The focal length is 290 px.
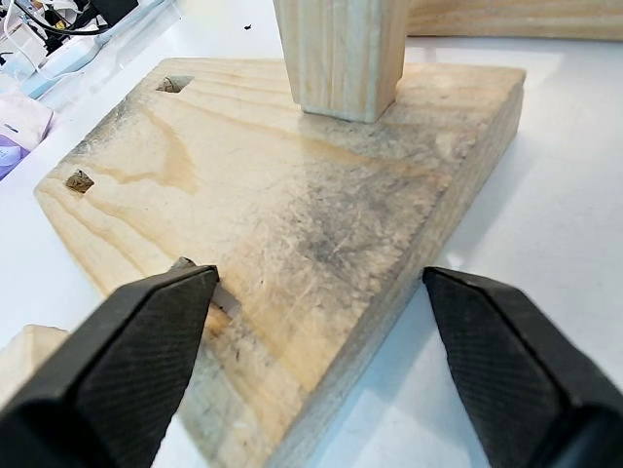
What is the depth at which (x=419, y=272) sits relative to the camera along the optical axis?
3.78 inches

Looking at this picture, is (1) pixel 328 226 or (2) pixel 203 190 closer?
(1) pixel 328 226

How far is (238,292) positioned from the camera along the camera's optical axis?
0.311 ft

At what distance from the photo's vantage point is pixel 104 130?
0.21 meters

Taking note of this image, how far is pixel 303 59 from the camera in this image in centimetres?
11.1

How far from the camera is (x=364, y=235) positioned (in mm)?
88

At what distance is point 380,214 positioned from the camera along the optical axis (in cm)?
9.0

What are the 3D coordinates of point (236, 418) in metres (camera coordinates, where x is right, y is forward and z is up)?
(-0.021, 0.076, -0.042)

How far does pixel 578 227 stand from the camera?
100 mm

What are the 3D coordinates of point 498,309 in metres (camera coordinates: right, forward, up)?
(0.039, 0.063, -0.012)

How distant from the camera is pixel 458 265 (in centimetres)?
10.7

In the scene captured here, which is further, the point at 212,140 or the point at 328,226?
the point at 212,140

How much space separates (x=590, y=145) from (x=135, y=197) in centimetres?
20.0

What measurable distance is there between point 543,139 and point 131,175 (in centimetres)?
19.7

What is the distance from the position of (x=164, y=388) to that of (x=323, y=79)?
0.11 meters

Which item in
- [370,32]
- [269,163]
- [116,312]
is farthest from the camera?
[269,163]

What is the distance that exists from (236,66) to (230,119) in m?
0.06

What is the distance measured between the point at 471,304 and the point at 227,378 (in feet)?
0.22

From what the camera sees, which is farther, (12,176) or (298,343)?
(12,176)

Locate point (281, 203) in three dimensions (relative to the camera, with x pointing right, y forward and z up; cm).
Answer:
(-1.3, 10.8, 1.9)

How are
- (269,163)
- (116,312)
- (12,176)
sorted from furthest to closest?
(12,176), (269,163), (116,312)

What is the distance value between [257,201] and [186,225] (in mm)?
34

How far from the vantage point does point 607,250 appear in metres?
0.09
